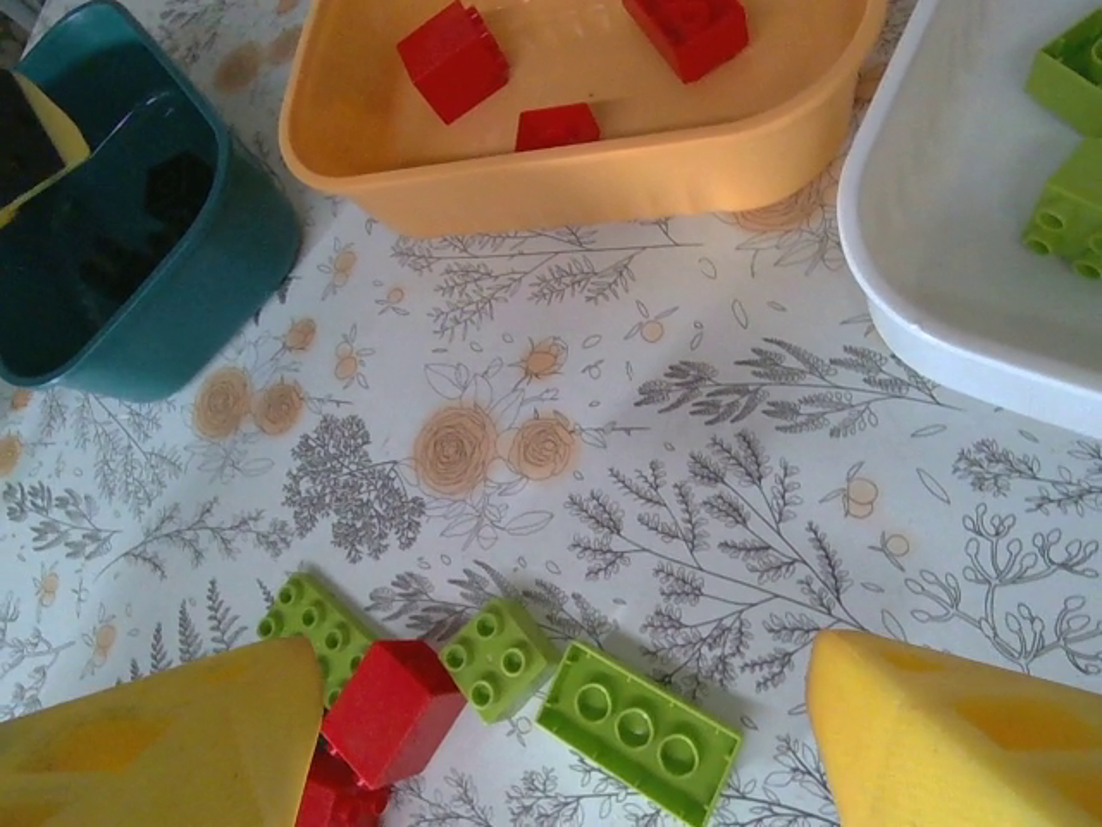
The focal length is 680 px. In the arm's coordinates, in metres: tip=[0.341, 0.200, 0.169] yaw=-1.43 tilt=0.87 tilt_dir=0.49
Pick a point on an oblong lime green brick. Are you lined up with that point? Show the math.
Oblong lime green brick: at (637, 731)
Going straight down, the gripper lands at: (733, 666)
Error right in the image ≈ -0.032 m
Error up in the image ≈ -0.021 m
Image right, in the arm's axes = (cos(yaw), sin(yaw)) = (cos(-1.43), sin(-1.43)) = (0.140, -0.990)
Image up, in the arm's axes = (-sin(yaw), cos(yaw)) = (0.990, 0.140)
Move = error right · image right + error up · image up = -0.032 · (0.140, -0.990) + (-0.021) · (0.990, 0.140) = (-0.025, 0.029) m
Target = tip + move = (0.341, 0.200) + (-0.025, 0.029) = (0.316, 0.229) m
Distance to move = √((-0.025)² + 0.029²) = 0.038 m
Lined up (within 0.02 m)? 0.038 ≥ 0.02, so no
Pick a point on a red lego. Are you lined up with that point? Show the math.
Red lego: at (453, 59)
Going straight down, the gripper lands at: (733, 666)
Error right in the image ≈ -0.094 m
Error up in the image ≈ 0.270 m
Image right, in the arm's axes = (cos(yaw), sin(yaw)) = (cos(-1.43), sin(-1.43)) = (0.140, -0.990)
Image up, in the arm's axes = (-sin(yaw), cos(yaw)) = (0.990, 0.140)
Move = error right · image right + error up · image up = -0.094 · (0.140, -0.990) + 0.270 · (0.990, 0.140) = (0.254, 0.131) m
Target = tip + move = (0.341, 0.200) + (0.254, 0.131) = (0.595, 0.331) m
Distance to move = √(0.254² + 0.131²) = 0.286 m
Lined up (within 0.02 m)? 0.286 ≥ 0.02, so no
